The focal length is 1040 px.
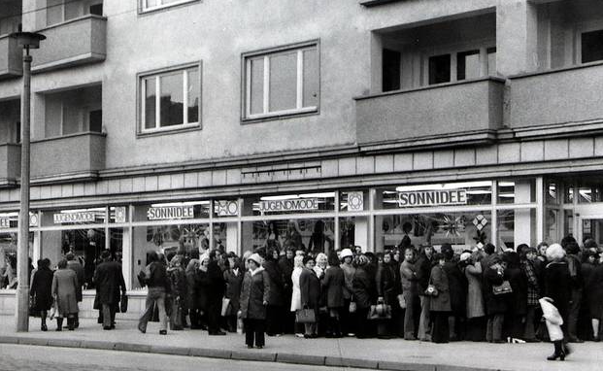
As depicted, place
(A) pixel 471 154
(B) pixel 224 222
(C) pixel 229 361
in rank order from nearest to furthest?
(C) pixel 229 361
(A) pixel 471 154
(B) pixel 224 222

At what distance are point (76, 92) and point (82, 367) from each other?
17.2 meters

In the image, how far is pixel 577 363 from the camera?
1559 cm

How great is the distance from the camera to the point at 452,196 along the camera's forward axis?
72.6 ft

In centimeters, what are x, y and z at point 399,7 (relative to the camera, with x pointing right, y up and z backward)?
(216, 392, -2308)

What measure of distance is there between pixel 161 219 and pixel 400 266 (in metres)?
9.97

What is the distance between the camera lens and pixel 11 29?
1347 inches

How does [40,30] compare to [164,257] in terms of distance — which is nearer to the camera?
[164,257]

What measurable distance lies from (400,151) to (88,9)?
13.2m

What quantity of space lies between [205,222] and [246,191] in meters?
1.96

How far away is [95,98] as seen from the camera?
105ft

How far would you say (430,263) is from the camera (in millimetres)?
20227

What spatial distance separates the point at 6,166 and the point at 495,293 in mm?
18429

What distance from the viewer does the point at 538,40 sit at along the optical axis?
2139 cm

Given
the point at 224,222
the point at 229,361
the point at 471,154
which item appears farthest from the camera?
the point at 224,222

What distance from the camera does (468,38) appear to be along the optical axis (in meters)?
23.3

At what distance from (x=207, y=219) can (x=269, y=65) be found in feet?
14.6

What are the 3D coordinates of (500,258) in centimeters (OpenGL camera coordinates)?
(363, -134, -1911)

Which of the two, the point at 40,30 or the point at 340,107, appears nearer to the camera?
the point at 340,107

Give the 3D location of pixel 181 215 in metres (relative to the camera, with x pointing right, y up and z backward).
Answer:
(-3.23, -0.79, -27.93)

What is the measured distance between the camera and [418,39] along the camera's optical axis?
2411 cm

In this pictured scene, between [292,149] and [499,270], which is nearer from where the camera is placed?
[499,270]

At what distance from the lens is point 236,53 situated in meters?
26.3
